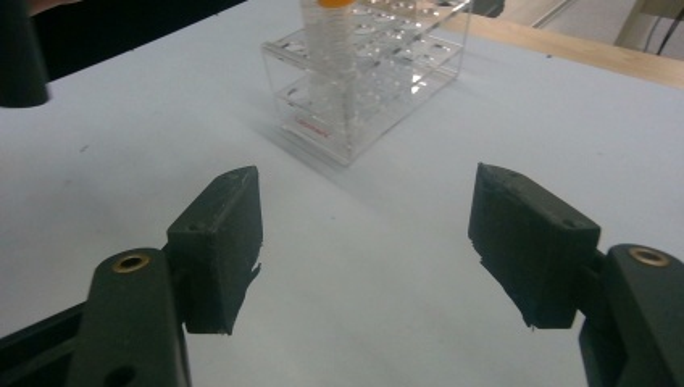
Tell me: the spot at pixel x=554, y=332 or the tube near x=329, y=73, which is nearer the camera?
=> The spot at pixel x=554, y=332.
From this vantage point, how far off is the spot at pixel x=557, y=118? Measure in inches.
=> I'd say 11.1 in.
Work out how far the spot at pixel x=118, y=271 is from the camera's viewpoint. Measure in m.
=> The depth is 0.067 m.
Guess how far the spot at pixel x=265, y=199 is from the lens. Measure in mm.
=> Maybe 248 mm.
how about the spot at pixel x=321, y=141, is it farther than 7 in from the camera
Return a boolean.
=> True
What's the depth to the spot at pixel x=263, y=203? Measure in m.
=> Around 0.245 m.
